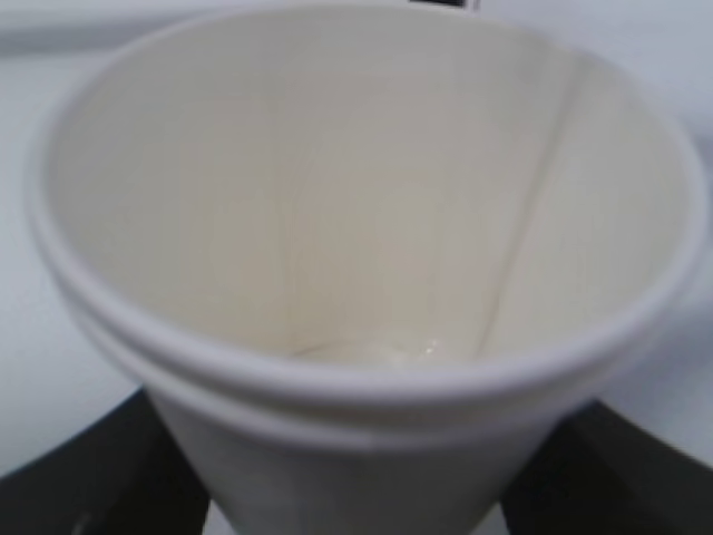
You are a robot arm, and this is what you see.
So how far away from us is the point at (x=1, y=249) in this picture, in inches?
roughly 8.2 in
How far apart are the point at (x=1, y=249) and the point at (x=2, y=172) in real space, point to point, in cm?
roughly 5.9 cm
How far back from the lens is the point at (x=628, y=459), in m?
roughly 0.072 m
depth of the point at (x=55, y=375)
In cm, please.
roughly 16.4 cm
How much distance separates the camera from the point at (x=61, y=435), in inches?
roughly 5.9 in
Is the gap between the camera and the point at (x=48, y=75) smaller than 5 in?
no
